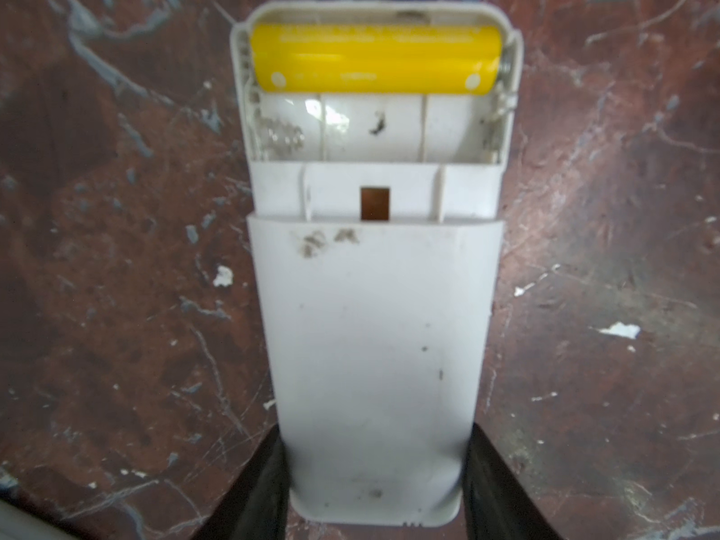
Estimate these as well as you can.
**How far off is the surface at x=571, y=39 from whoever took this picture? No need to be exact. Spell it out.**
six centimetres

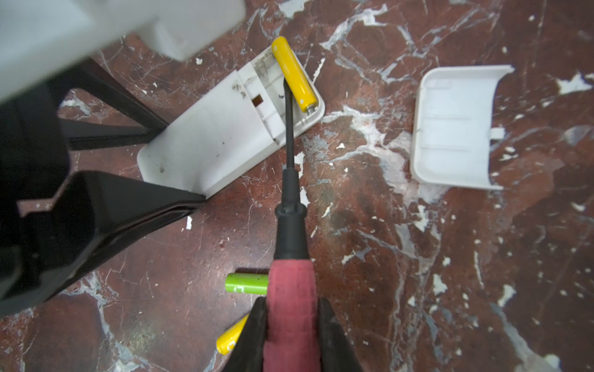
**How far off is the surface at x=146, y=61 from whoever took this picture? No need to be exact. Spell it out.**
seventeen centimetres

